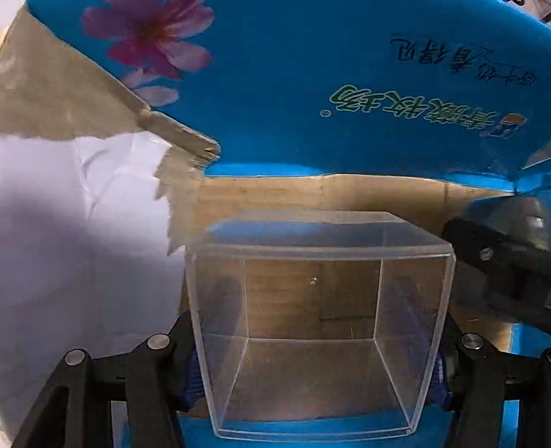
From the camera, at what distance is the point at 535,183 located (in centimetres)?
15.8

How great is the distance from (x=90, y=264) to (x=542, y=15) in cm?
230.8

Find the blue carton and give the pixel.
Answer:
[310,59]

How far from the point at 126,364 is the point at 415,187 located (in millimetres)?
186

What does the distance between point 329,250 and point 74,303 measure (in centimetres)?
11.7

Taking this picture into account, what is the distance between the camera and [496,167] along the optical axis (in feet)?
0.541

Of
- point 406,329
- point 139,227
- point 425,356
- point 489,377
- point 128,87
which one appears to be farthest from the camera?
point 139,227

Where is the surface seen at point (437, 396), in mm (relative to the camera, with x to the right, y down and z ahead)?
(45, 52, 70)

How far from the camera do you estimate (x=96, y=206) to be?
0.129m

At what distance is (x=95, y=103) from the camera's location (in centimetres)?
11.5

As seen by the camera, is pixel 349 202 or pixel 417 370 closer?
pixel 417 370

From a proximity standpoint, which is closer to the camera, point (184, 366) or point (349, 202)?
point (184, 366)

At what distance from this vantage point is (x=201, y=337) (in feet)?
0.277

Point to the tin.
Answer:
(517, 217)

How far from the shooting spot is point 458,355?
7.5 cm

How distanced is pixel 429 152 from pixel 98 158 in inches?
7.04

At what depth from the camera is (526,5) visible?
3.229ft

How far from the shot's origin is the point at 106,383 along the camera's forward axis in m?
0.072

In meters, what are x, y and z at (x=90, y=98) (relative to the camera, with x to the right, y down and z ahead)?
(-0.086, -0.054, 0.112)

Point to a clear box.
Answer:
(318,324)
